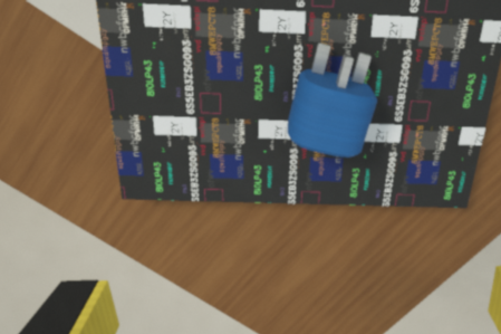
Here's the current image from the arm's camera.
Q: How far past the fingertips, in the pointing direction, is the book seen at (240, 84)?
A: 0.194 m.
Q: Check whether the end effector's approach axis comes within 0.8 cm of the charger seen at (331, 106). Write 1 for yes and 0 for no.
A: 0
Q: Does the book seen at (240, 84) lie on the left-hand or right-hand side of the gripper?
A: Left.
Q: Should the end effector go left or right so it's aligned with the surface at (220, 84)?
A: Left.
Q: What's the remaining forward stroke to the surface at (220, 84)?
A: 0.194 m.
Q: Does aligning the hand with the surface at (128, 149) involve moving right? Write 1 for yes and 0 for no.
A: 0
